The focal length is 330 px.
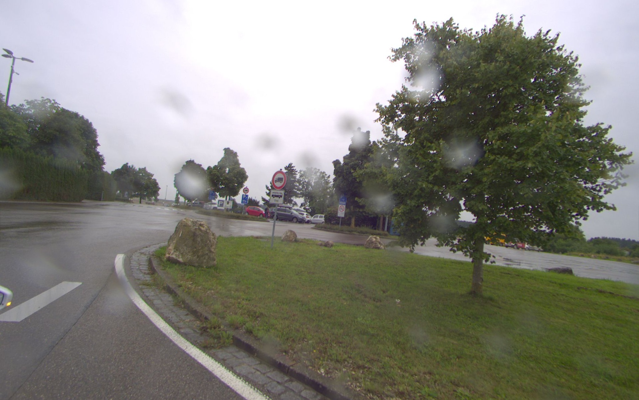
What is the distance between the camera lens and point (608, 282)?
943 centimetres

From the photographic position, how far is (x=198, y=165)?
51138mm

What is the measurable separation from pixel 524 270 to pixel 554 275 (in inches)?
32.6

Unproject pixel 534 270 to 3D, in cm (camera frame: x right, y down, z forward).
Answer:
(728, 201, 1119)

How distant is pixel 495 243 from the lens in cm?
514

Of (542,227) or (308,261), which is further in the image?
(308,261)

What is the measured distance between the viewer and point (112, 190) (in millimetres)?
41285

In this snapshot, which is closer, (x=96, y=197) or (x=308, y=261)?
(x=308, y=261)

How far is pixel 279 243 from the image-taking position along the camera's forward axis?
12091 millimetres

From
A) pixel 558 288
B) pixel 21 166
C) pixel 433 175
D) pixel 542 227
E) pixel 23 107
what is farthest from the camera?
pixel 23 107

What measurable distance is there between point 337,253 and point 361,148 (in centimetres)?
1538

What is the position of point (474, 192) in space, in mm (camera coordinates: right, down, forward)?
(2658, -275, 5686)

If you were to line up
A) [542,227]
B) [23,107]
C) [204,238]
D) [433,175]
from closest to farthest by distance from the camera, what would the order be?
[433,175] < [204,238] < [542,227] < [23,107]

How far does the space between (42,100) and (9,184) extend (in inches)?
637

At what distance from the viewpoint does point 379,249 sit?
1224 cm

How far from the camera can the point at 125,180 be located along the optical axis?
5983 cm

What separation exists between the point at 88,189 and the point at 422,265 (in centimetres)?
3535

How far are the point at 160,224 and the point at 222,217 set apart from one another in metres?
16.2

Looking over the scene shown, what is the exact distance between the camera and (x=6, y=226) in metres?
8.87

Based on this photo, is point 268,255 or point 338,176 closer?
point 268,255

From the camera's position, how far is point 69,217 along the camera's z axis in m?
13.1

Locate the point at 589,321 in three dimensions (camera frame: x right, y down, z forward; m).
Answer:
(5.15, 2.07, 6.31)

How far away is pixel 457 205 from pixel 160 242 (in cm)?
765
